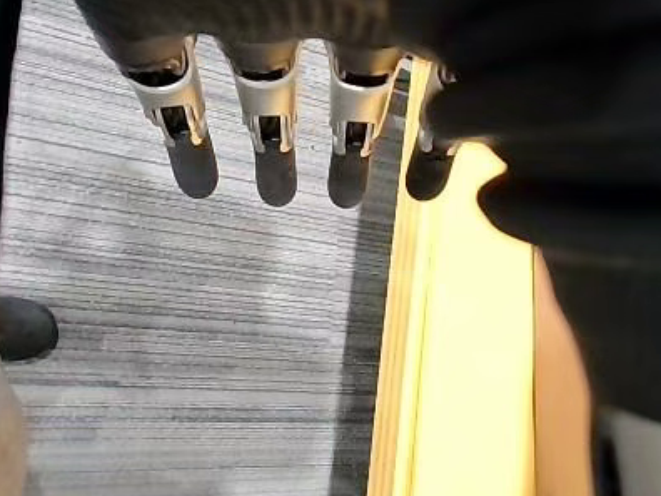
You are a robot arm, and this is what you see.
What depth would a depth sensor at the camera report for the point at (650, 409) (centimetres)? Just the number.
6.6

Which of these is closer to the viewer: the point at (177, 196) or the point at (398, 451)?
point at (398, 451)

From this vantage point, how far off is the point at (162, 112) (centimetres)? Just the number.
13.3

